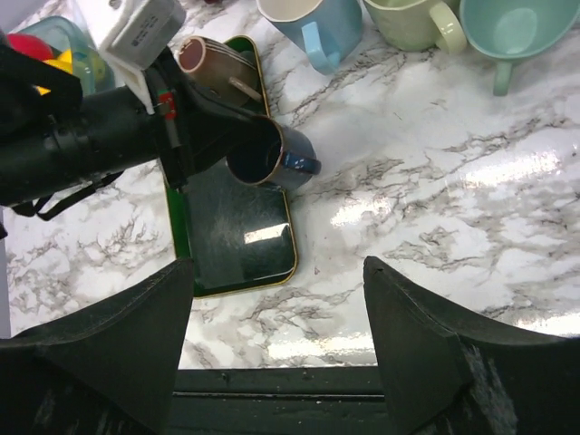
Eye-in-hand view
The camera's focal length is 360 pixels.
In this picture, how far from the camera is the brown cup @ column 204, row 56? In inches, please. roughly 15.1 in
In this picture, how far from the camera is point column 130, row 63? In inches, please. roughly 7.7 in
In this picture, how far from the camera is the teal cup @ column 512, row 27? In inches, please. roughly 13.0 in
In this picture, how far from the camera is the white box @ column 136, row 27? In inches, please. roughly 7.2 in
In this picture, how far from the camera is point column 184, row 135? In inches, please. roughly 10.1 in
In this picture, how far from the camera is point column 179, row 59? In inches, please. roughly 15.7 in
